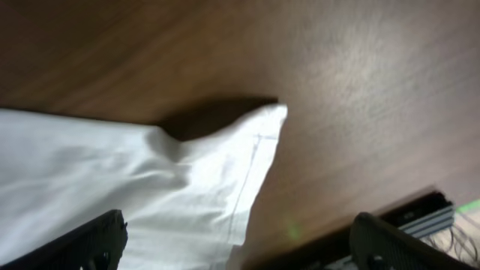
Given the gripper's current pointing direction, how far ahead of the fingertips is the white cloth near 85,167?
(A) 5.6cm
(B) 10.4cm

(B) 10.4cm

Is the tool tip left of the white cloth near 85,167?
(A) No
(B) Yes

(A) No

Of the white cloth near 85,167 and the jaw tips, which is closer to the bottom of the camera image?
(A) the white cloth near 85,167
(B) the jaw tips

(B) the jaw tips

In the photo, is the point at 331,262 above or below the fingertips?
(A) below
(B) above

(A) below

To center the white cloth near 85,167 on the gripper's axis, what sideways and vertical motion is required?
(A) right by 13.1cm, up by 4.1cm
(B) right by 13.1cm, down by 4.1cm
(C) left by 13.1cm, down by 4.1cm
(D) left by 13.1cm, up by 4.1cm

(C) left by 13.1cm, down by 4.1cm

